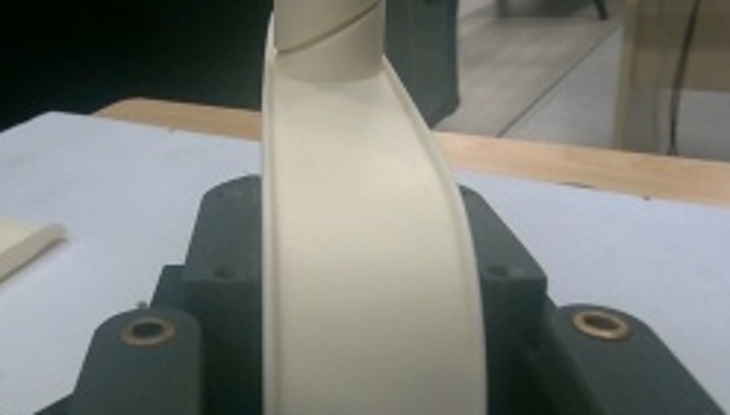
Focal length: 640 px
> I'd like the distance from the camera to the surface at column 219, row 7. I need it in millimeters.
The camera is separated from the surface at column 219, row 7 by 1376 millimeters.
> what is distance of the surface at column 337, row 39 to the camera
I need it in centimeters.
The surface at column 337, row 39 lies at roughly 9.7 centimeters from the camera.
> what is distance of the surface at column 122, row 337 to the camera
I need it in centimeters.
Seen from the camera, the surface at column 122, row 337 lies at a depth of 6.9 centimeters.
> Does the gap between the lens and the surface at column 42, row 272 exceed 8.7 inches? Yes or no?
Yes
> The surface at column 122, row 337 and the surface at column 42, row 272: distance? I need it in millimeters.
distance from the surface at column 122, row 337 to the surface at column 42, row 272 is roughly 360 millimeters
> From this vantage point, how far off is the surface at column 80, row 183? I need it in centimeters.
Measured from the camera, the surface at column 80, row 183 is 50.0 centimeters away.
